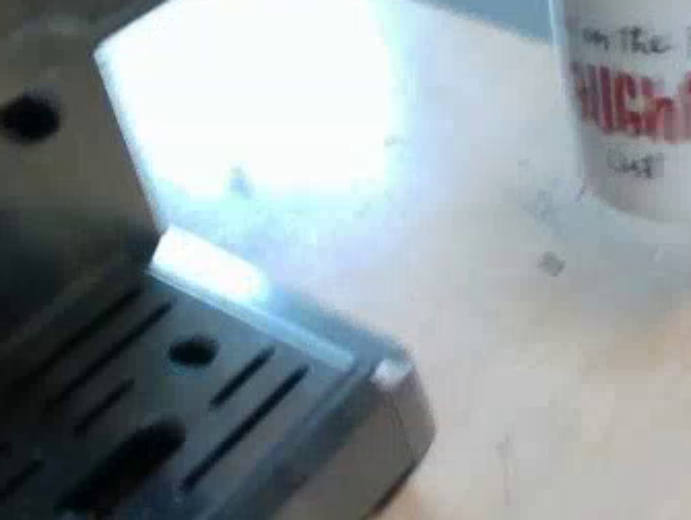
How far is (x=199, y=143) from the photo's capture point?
0.641 m

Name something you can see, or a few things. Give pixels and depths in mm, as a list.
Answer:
- slotted drip tray (168, 401): 431 mm
- pale wooden table (582, 465): 474 mm

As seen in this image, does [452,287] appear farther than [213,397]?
Yes

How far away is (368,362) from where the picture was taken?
17.38 inches

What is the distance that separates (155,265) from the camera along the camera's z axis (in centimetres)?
48.7

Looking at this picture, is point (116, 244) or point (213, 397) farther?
point (116, 244)

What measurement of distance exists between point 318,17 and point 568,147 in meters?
0.183

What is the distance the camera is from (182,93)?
67.6 cm

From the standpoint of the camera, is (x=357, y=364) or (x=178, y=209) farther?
(x=178, y=209)

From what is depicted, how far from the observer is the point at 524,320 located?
53.5 centimetres

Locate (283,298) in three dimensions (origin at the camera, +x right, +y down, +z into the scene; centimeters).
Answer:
(-2.3, 1.4, 47.5)

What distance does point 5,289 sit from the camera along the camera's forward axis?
44.4cm

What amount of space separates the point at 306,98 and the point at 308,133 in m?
0.031

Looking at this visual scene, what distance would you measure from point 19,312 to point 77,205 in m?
0.043

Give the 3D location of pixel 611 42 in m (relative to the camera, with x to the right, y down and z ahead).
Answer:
(0.080, -0.066, 0.376)

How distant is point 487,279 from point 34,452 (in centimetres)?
22.1

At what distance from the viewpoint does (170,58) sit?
2.299ft

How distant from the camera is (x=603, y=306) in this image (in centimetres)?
53.9
